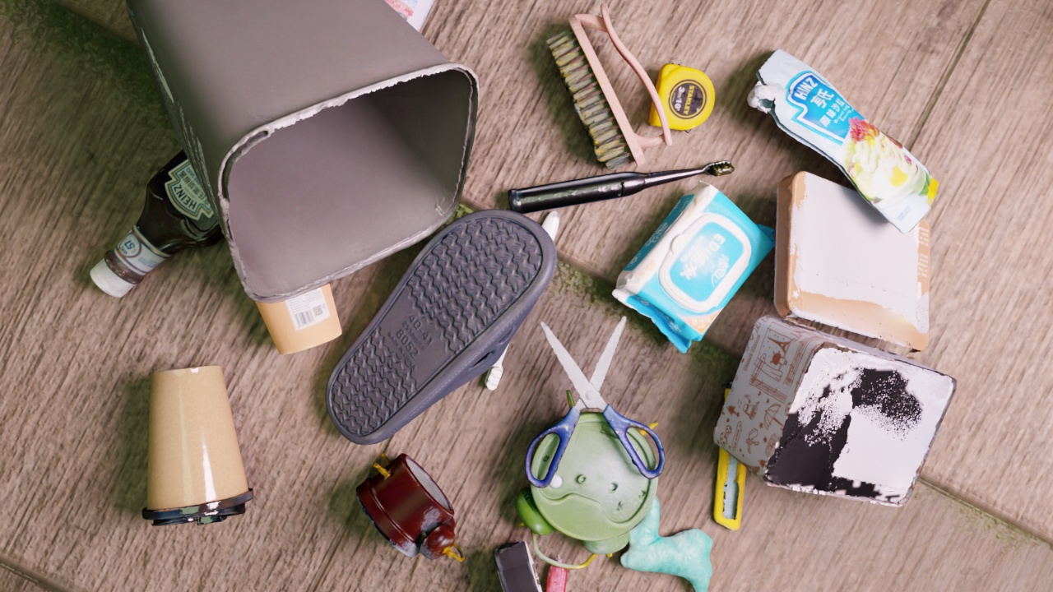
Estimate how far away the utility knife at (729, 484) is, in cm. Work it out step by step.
Edges: (732, 455), (723, 527)
Actual size parallel to the image plane ≈ 6.9 cm
Size in pixels = √((732 − 723)² + (527 − 455)²) = 73 px
Focal length ≈ 750 px
Distance = focal length × actual size / size in pixels = 750 × 6.9 / 73 = 70.9 cm
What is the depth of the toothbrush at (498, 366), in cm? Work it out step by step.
Edges: (555, 211), (489, 390)
Actual size parallel to the image plane ≈ 18.1 cm
Size in pixels = √((555 − 489)² + (390 − 211)²) = 191 px
Distance = focal length × actual size / size in pixels = 750 × 18.1 / 191 = 71.1 cm
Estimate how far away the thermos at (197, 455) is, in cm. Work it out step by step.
Edges: (198, 366), (198, 524)
Actual size parallel to the image plane ≈ 14.2 cm
Size in pixels = 524 − 366 = 158 px
Distance = focal length × actual size / size in pixels = 750 × 14.2 / 158 = 67.4 cm
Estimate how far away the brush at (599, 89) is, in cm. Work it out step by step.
Edges: (578, 14), (643, 164)
Actual size parallel to the image plane ≈ 14.7 cm
Size in pixels = √((643 − 578)² + (164 − 14)²) = 163 px
Distance = focal length × actual size / size in pixels = 750 × 14.7 / 163 = 67.6 cm
